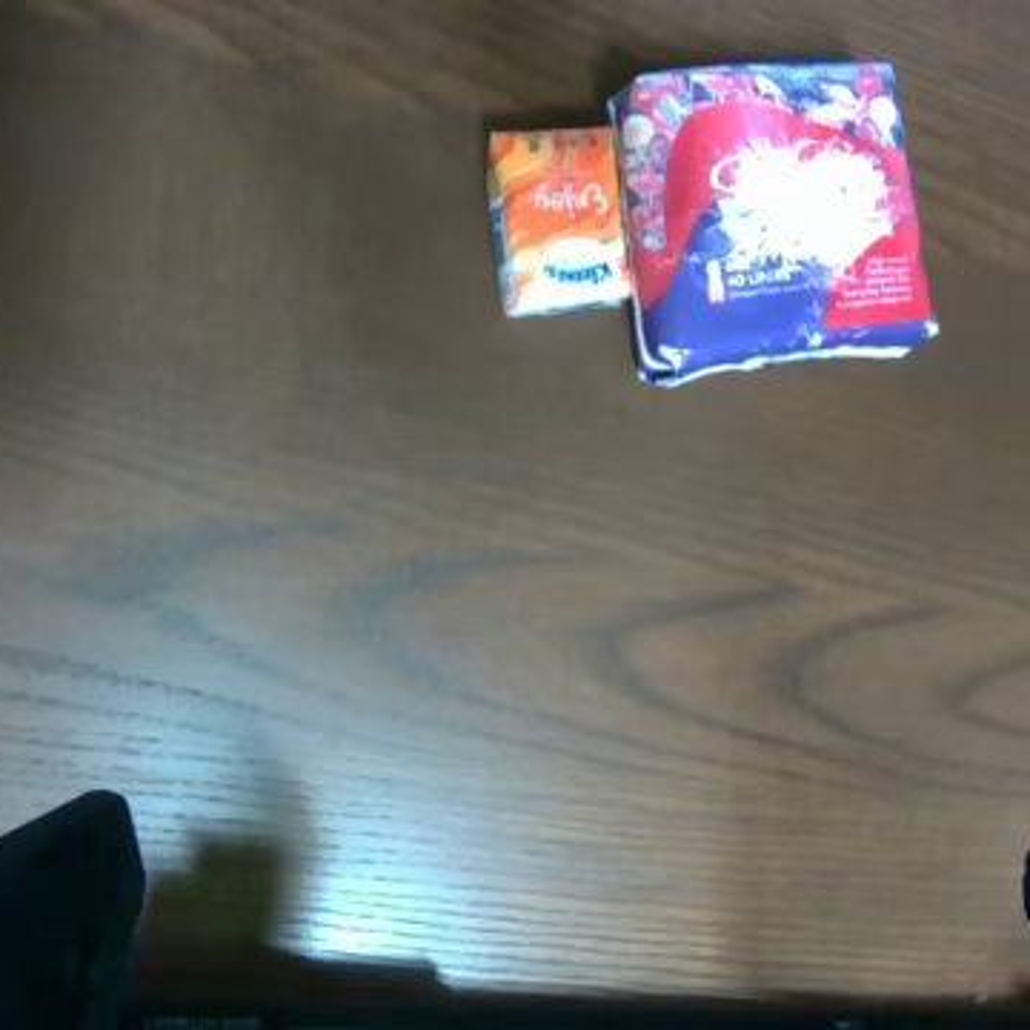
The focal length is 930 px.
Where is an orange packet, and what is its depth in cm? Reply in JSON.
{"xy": [553, 173], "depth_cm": 38.9}
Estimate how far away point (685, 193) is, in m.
0.381
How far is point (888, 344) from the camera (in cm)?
41.8
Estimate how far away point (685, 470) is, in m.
0.441
